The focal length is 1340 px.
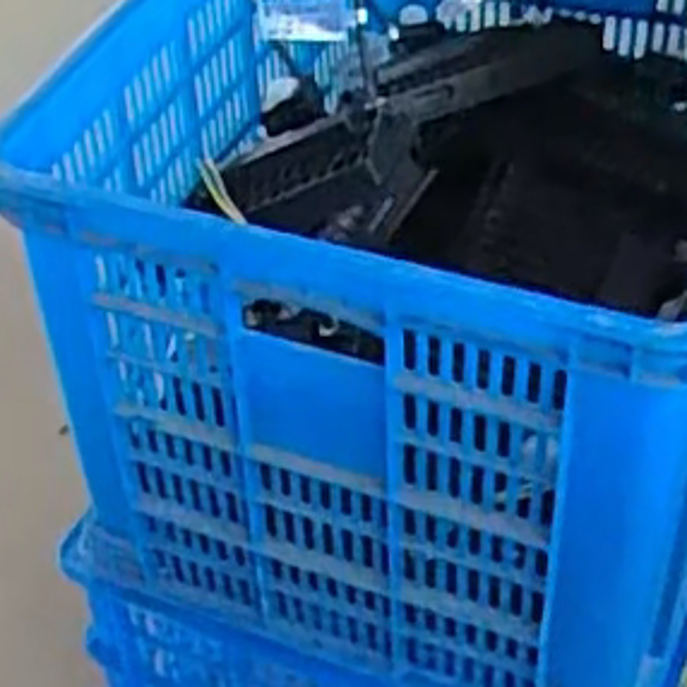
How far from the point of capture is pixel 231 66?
1.000 meters

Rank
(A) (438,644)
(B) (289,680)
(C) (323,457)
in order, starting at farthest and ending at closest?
(B) (289,680), (A) (438,644), (C) (323,457)

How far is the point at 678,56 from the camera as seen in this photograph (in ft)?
3.704

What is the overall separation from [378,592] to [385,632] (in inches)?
1.64

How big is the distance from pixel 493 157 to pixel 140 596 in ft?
1.305

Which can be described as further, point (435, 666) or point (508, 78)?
point (508, 78)

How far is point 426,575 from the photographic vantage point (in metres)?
0.802

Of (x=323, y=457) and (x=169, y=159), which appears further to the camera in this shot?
(x=169, y=159)

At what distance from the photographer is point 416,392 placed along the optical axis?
2.274 ft

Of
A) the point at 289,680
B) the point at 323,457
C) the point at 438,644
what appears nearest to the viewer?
the point at 323,457

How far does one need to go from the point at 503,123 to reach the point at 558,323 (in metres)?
0.370

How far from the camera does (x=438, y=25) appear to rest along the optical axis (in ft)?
3.596

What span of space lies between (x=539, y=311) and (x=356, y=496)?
20.4 cm

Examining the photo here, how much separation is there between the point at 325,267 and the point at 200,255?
0.074m

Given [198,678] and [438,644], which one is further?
[198,678]

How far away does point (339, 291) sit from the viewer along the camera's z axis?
675 mm

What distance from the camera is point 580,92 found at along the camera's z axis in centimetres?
99.6

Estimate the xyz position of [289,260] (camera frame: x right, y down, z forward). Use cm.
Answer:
(-2.8, -4.2, 67.7)

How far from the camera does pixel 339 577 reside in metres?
0.841

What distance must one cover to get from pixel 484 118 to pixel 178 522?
357mm

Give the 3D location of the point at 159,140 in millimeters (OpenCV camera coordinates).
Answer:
(-128, -141, 930)

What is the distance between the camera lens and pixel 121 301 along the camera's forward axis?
0.754 m

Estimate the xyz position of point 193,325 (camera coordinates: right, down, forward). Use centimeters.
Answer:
(-8.4, -1.0, 74.7)
